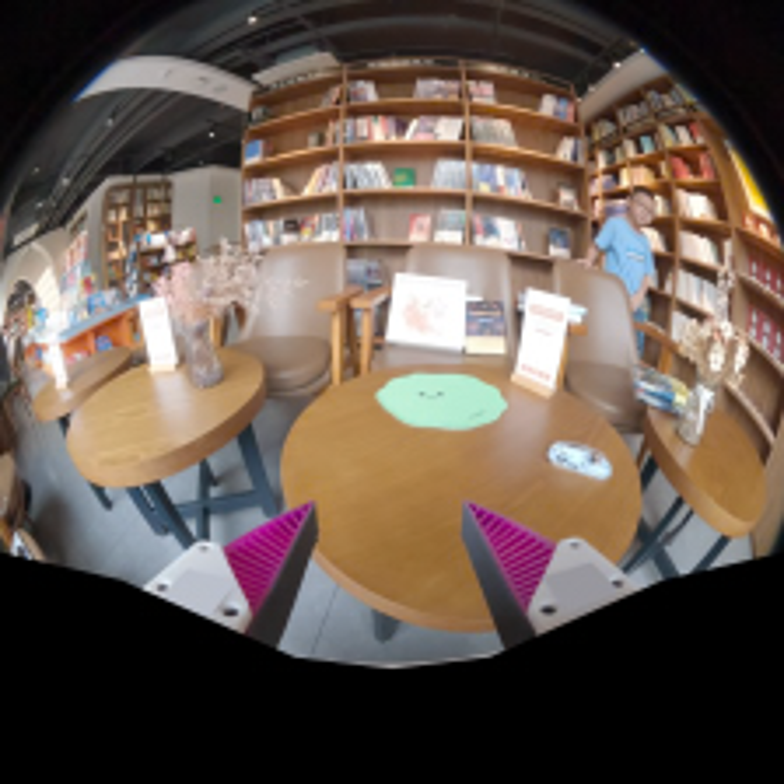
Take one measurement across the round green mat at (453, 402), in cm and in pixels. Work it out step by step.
Physical size: about 25.1 cm
Edge pixels: (379, 402), (505, 402)
Apparent size = 505 - 379 = 126 px
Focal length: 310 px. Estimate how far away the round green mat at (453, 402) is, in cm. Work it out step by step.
Depth = focal length * physical size / apparent size = 310 * 25.1 / 126 = 61.8 cm
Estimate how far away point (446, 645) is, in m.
0.552
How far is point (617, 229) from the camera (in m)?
1.203
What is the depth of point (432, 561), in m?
0.286
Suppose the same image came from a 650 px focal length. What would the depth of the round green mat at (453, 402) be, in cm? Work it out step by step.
Depth = focal length * physical size / apparent size = 650 * 25.1 / 126 = 129.5 cm
